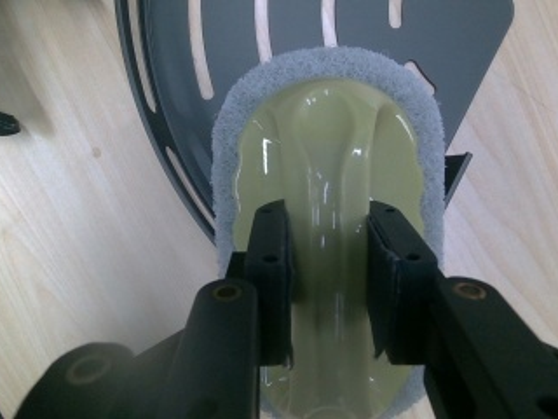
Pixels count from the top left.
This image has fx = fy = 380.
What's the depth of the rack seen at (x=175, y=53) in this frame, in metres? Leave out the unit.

0.231

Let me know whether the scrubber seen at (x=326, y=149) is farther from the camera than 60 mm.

Yes

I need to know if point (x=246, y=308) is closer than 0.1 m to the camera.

Yes

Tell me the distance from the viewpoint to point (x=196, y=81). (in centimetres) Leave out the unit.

23.3

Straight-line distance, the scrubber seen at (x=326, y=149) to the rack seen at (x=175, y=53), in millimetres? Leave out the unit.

177

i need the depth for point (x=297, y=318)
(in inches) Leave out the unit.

3.6

